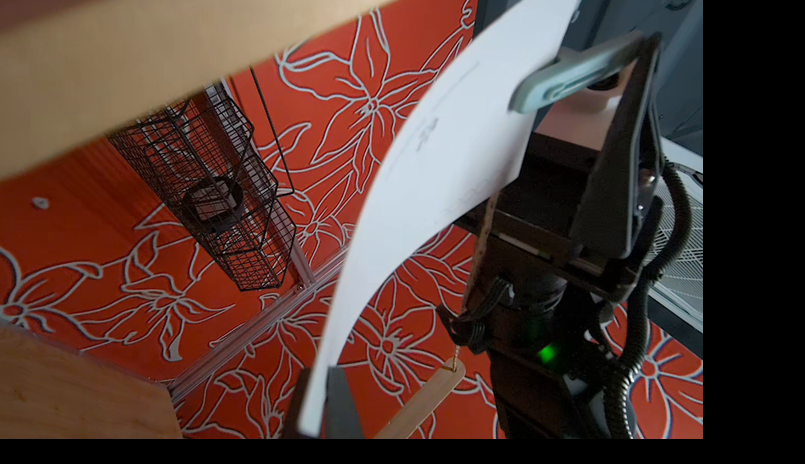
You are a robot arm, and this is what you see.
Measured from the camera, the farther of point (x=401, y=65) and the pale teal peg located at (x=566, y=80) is point (x=401, y=65).
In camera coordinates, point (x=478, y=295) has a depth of 251 mm.
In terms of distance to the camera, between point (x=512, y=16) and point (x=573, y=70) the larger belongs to point (x=573, y=70).
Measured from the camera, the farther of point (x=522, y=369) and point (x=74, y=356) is point (x=74, y=356).
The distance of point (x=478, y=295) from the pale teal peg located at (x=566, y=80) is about 159 mm.
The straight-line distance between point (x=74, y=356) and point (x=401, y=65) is 735 mm.
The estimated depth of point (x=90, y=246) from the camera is 494 mm.
